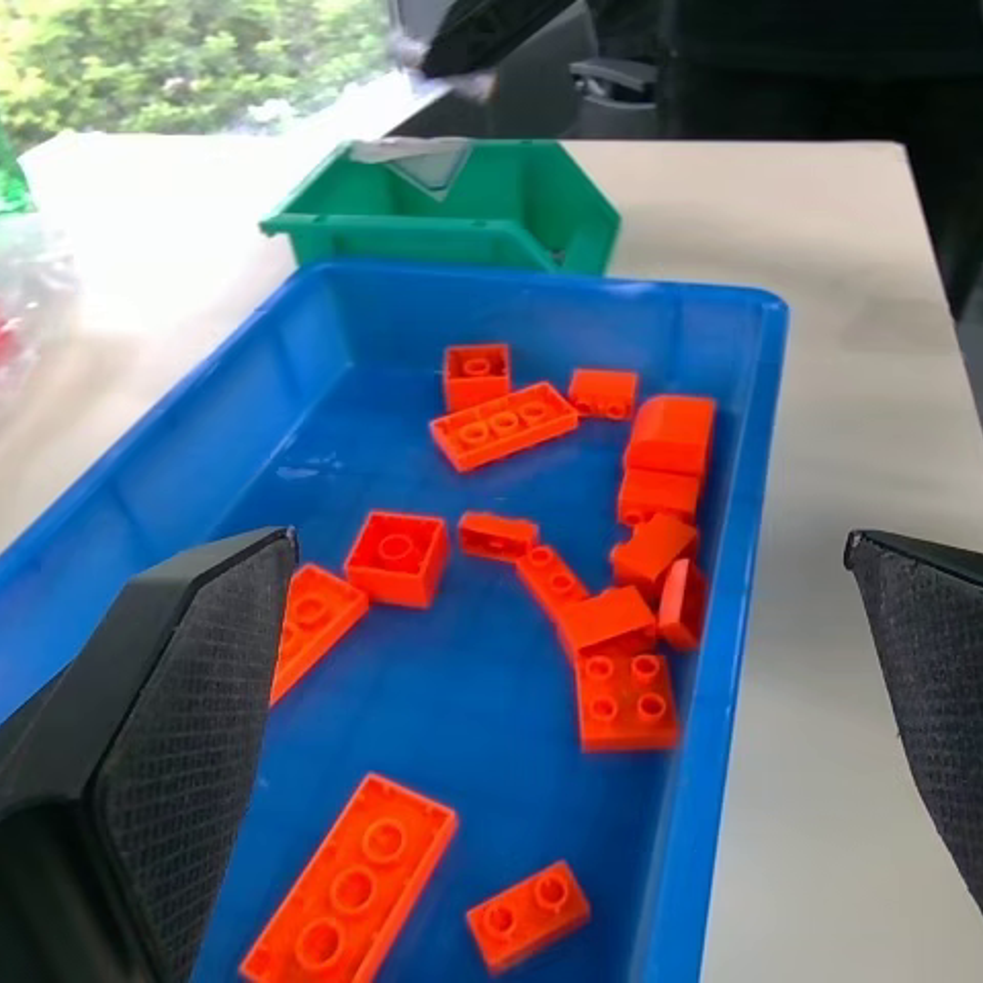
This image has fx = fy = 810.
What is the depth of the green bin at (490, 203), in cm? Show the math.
Real span ≈ 18.0 cm
Edge pixels: (292, 197), (614, 208)
Span in the image = √((614 − 292)² + (208 − 197)²) = 322 px
Distance = focal length × real span ÷ span in the image = 810 × 18.0 ÷ 322 = 45.3 cm
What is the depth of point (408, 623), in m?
0.283
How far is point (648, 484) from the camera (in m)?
0.307
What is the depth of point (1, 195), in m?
0.583
